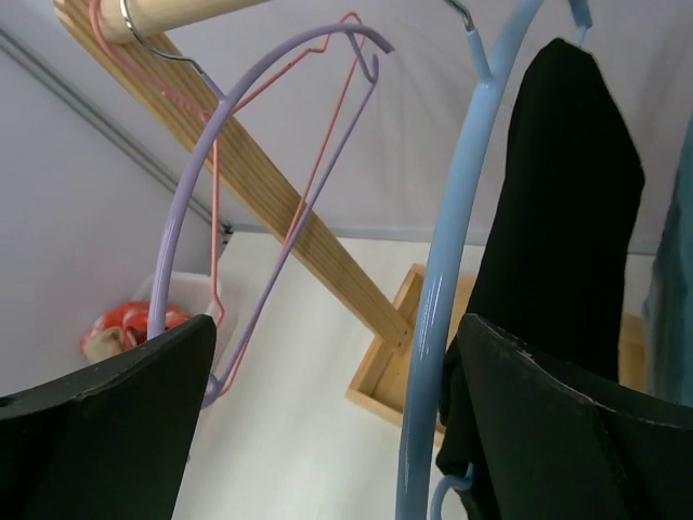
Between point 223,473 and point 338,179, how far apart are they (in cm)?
53.8

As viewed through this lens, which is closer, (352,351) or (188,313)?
(352,351)

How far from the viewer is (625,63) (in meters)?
0.41

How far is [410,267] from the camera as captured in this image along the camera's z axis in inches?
29.58

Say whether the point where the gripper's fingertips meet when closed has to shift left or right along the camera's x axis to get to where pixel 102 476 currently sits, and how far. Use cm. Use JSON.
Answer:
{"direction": "left", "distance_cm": 4.2}

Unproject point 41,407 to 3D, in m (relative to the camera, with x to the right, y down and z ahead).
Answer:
(-0.050, 0.024, 0.069)

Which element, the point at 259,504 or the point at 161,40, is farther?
the point at 259,504

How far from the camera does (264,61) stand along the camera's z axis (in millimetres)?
295

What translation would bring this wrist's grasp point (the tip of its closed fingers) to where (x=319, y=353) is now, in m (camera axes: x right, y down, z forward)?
(-0.043, 0.138, 0.596)

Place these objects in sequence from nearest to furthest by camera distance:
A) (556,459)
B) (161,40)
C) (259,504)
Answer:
(556,459)
(161,40)
(259,504)

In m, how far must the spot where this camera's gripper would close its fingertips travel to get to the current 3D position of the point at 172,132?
0.25

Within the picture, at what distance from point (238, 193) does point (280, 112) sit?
32.2 centimetres

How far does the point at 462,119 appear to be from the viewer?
1.766ft

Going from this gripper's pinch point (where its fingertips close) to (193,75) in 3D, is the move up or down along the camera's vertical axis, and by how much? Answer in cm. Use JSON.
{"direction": "up", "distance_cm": 16.1}

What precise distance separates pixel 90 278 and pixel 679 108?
991 millimetres

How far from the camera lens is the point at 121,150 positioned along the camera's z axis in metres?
0.89

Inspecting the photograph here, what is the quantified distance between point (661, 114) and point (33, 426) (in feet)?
1.84

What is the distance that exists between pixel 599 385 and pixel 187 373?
0.10 meters

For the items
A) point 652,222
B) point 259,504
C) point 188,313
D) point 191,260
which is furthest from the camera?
point 191,260

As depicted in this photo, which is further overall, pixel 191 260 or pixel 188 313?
pixel 191 260

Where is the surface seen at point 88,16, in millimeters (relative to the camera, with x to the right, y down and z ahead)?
(-159, -152, 258)

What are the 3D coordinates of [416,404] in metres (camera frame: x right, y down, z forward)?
(0.024, 0.048, 0.144)

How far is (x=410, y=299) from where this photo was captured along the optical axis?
67.1 cm

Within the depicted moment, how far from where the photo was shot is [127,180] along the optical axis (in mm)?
908

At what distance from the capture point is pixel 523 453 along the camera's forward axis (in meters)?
0.10

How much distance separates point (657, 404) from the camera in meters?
0.07

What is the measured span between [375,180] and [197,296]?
16.74 inches
